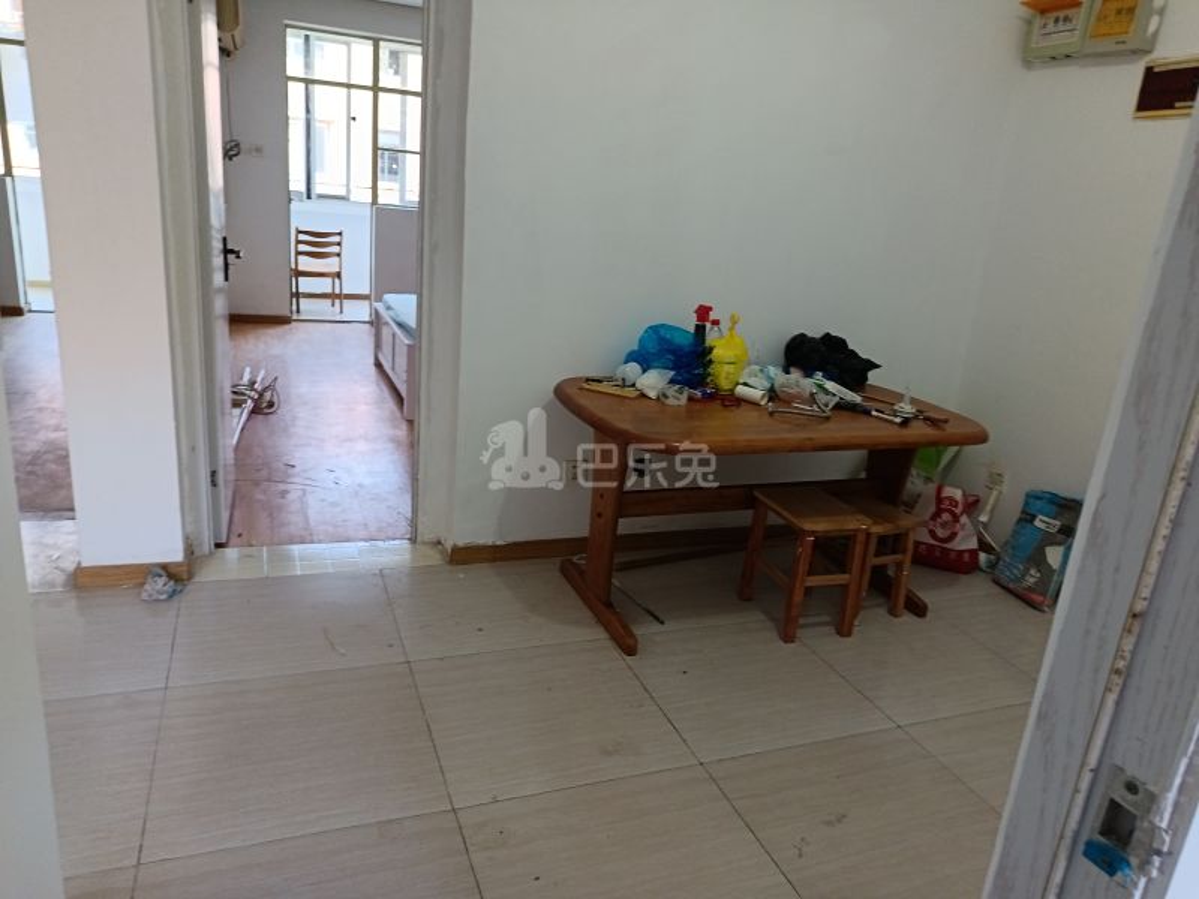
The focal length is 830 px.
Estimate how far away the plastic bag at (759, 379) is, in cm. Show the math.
Opposite edges: (746, 367), (782, 373)
Physical size ≈ 13.4 cm
Size in the image = √((782 - 746)² + (373 - 367)²) = 36 px
Depth = focal length · physical size / size in the image = 830 · 13.4 / 36 = 308.9 cm
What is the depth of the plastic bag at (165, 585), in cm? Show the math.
Opposite edges: (142, 585), (184, 584)
Physical size ≈ 13.6 cm
Size in the image = √((184 - 142)² + (585 - 584)²) = 42 px
Depth = focal length · physical size / size in the image = 830 · 13.6 / 42 = 268.8 cm
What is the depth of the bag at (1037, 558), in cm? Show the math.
Opposite edges: (1058, 493), (1022, 602)
Physical size ≈ 44.5 cm
Size in the image = √((1058 - 1022)² + (602 - 493)²) = 115 px
Depth = focal length · physical size / size in the image = 830 · 44.5 / 115 = 321.2 cm
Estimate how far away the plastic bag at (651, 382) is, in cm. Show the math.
Opposite edges: (667, 370), (645, 396)
Physical size ≈ 11.4 cm
Size in the image = √((667 - 645)² + (396 - 370)²) = 34 px
Depth = focal length · physical size / size in the image = 830 · 11.4 / 34 = 278.3 cm
